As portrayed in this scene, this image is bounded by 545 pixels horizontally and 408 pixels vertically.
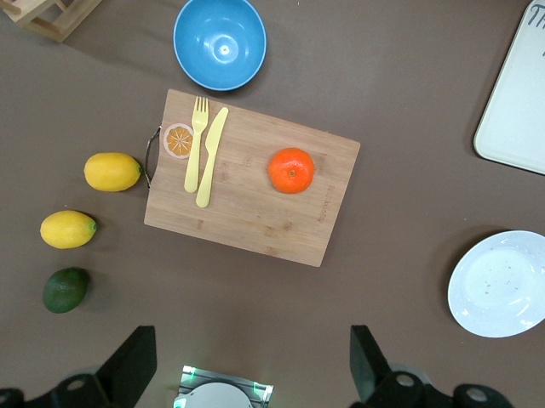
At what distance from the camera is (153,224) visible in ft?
1.934

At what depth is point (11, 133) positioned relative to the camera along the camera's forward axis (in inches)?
21.76

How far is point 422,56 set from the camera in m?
0.541

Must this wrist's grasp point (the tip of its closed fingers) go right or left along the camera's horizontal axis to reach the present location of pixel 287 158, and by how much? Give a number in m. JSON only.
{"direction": "right", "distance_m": 0.029}

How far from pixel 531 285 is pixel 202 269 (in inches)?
25.34

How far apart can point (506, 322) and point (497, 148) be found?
349mm

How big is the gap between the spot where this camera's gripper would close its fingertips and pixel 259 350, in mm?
556

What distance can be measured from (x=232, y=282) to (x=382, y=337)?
12.87 inches

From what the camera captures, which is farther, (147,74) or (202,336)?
(202,336)

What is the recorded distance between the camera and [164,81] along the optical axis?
53.9cm

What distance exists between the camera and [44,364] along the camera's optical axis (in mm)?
666

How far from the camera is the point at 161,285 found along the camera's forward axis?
2.056ft

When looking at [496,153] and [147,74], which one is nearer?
[147,74]

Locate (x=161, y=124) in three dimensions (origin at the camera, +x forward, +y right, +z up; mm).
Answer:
(556, -192, 140)

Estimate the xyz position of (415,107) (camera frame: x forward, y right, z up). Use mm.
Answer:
(561, 239, 171)

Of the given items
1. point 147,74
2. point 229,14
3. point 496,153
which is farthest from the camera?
point 496,153

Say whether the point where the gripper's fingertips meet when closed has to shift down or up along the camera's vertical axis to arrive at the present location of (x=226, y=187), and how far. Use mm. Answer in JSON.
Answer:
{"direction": "up", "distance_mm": 97}

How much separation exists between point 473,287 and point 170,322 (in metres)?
0.598

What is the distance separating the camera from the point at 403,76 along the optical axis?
54.9 centimetres

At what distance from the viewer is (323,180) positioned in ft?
1.886

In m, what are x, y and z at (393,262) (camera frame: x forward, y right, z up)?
(0.630, 0.227, -0.105)

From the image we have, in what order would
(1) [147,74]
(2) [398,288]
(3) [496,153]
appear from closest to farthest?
1. (1) [147,74]
2. (3) [496,153]
3. (2) [398,288]

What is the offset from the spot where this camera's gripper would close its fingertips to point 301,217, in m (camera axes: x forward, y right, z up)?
(0.427, 0.058, 0.045)

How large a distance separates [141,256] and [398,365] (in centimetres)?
55.8

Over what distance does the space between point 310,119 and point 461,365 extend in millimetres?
603

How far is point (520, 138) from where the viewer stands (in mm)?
575

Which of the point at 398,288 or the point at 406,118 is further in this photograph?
the point at 398,288
